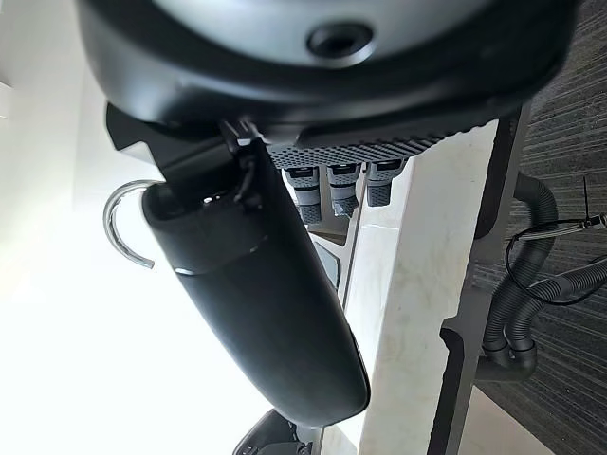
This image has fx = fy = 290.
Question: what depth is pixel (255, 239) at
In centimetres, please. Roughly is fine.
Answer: 6

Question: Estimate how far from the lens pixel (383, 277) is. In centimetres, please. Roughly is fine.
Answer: 24

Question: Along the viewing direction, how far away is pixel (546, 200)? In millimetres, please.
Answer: 496

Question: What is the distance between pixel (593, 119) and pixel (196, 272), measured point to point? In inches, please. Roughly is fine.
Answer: 42

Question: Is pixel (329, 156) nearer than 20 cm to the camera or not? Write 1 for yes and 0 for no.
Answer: 1

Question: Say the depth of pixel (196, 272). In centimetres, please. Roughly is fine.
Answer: 6

